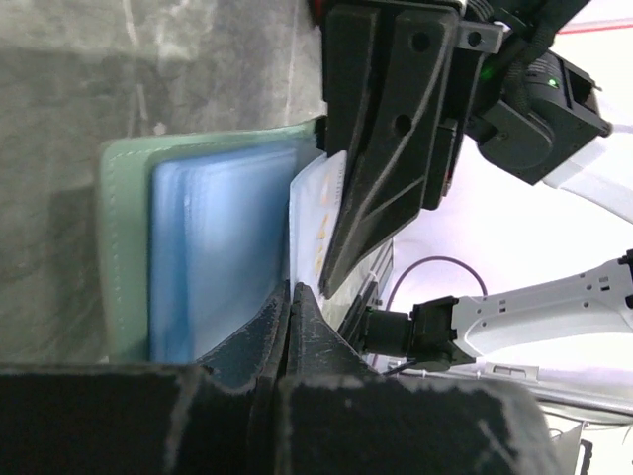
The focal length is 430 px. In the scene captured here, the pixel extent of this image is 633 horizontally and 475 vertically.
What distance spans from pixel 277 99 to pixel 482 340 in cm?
36.3

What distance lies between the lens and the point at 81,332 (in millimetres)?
158

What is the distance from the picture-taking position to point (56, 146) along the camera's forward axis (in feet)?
0.472

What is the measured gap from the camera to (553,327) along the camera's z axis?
44.3 centimetres

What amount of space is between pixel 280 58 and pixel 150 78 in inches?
5.75

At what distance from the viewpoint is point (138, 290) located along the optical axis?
0.143 meters

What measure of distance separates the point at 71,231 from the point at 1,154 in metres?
0.034

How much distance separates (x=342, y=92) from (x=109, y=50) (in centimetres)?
9.4

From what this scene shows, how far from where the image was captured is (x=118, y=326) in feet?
0.469

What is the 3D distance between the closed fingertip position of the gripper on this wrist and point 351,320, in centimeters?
42.6

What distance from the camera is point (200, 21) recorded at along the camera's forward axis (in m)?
0.215

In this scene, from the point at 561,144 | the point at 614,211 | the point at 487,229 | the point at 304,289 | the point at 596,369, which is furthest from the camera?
the point at 596,369

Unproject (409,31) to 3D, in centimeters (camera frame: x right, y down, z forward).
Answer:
(3.6, -8.0, 16.6)

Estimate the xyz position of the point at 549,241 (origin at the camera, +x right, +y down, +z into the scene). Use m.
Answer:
(0.409, 0.008, 0.749)

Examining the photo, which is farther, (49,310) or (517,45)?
(517,45)

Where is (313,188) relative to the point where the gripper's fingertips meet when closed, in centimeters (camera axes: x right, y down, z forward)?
(0.6, -3.6, 0.7)

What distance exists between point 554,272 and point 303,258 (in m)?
0.745

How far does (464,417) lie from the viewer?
3.2 centimetres

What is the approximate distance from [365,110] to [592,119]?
6.57 inches

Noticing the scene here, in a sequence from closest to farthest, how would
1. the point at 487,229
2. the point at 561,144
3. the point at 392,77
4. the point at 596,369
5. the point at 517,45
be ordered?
the point at 392,77, the point at 517,45, the point at 561,144, the point at 487,229, the point at 596,369

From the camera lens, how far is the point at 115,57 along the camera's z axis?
165 millimetres

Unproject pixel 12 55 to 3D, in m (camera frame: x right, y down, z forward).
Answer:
(-0.092, -0.055, 0.128)

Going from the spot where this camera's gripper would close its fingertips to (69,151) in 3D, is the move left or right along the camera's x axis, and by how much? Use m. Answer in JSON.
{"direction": "left", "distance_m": 0.080}

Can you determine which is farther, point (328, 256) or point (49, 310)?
point (328, 256)

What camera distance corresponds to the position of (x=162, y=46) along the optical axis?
19.1cm

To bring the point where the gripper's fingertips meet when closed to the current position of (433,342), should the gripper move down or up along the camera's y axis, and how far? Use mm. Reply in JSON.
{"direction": "down", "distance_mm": 112}

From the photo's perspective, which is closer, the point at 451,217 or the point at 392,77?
the point at 392,77
